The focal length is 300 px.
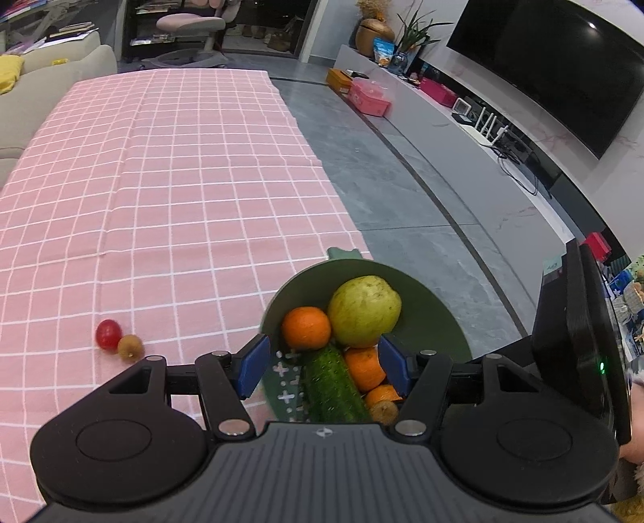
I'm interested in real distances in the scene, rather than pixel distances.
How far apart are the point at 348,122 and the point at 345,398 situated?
173.5 cm

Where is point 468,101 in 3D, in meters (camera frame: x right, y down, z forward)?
(0.879, -1.026, 1.475)

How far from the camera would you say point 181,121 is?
1.582ft

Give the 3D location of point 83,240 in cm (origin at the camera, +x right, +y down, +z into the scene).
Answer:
(-29.5, -3.5, 27.9)

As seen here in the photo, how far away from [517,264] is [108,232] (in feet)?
4.862

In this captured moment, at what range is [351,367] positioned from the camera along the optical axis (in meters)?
0.266

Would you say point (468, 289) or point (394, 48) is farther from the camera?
point (394, 48)

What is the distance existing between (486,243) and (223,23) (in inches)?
81.37

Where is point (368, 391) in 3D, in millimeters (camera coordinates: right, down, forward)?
(41, 117, 268)

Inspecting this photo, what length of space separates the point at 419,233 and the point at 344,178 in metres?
0.393

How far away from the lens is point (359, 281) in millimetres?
263

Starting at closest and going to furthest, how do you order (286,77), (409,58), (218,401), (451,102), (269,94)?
(218,401) → (269,94) → (451,102) → (409,58) → (286,77)

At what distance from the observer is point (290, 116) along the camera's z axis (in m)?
0.596

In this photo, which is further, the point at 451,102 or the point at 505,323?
the point at 451,102

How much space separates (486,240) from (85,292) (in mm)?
1481

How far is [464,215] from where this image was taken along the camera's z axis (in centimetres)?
137.4

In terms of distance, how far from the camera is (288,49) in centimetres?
249.4

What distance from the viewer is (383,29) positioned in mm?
1722

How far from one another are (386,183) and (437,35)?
1.349m

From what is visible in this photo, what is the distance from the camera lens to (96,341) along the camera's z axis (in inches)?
8.38

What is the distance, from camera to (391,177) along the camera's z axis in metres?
1.365

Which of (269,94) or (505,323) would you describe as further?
(505,323)

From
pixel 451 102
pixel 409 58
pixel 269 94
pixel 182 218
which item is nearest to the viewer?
pixel 182 218
